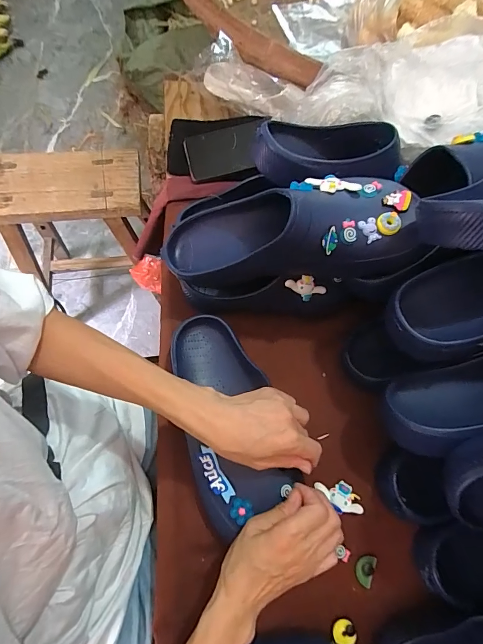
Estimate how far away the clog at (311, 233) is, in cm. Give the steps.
Edges: (163, 246), (416, 226)
Real span ~ 29.6 cm
Span in the image = sqrt((416 - 163)**2 + (246 - 226)**2) = 254 px
Focal length ~ 360 px
Depth = focal length * real span / span in the image = 360 * 29.6 / 254 = 42.0 cm
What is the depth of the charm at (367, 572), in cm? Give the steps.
Edges: (372, 555), (363, 587)
Real span ~ 3.8 cm
Span in the image = sqrt((372 - 363)**2 + (587 - 555)**2) = 33 px
Depth = focal length * real span / span in the image = 360 * 3.8 / 33 = 41.5 cm
